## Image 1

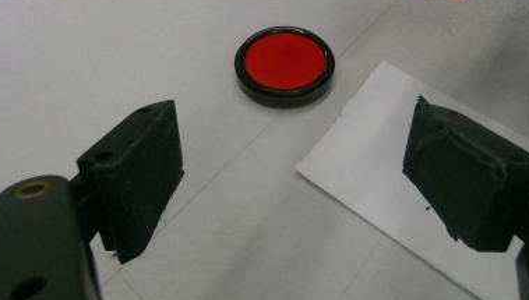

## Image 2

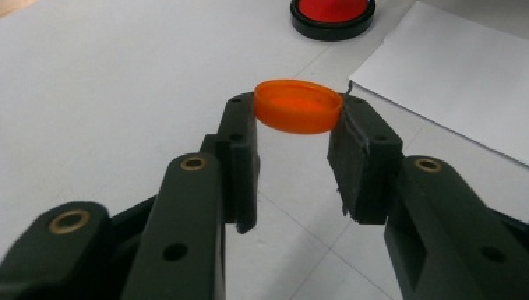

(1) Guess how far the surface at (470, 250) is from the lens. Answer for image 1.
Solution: about 15.1 centimeters
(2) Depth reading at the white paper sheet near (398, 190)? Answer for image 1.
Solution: about 16.9 centimeters
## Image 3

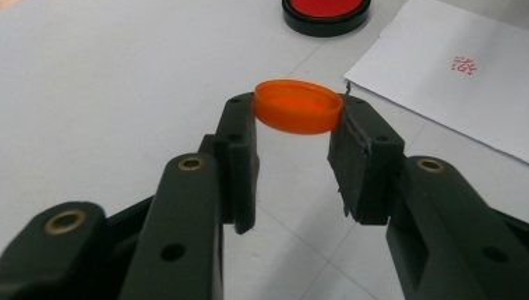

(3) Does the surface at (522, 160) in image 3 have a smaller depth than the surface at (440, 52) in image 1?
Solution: yes
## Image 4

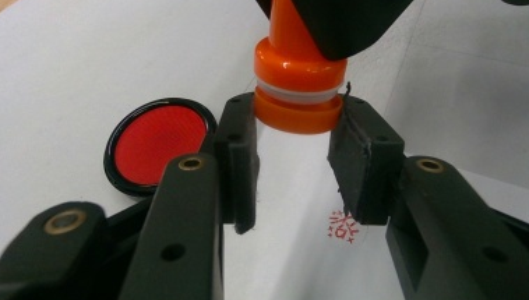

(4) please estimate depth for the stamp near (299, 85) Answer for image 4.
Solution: about 8.0 centimeters
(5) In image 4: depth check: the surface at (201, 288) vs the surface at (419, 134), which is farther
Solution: the surface at (419, 134)
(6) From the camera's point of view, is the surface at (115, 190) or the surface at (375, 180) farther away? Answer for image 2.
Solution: the surface at (115, 190)
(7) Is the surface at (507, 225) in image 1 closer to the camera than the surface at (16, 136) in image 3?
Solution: yes
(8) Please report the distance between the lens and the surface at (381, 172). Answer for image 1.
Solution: about 17.5 centimeters
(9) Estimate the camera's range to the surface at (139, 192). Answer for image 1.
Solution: about 7.8 centimeters
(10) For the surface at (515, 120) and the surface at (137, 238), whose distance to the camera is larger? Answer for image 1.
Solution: the surface at (515, 120)
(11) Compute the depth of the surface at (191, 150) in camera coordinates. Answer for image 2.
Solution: about 19.4 centimeters
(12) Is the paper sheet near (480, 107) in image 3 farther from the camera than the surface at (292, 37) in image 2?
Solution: no
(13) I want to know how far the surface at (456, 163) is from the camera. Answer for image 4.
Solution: about 16.0 centimeters
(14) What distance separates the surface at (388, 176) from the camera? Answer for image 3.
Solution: about 7.4 centimeters
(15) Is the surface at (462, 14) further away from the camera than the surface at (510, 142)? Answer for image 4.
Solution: yes
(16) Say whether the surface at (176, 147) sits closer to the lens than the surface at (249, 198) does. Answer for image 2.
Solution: no
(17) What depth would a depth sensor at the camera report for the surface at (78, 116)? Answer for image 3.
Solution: about 21.3 centimeters
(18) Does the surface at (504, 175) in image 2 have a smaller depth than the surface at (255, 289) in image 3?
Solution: no
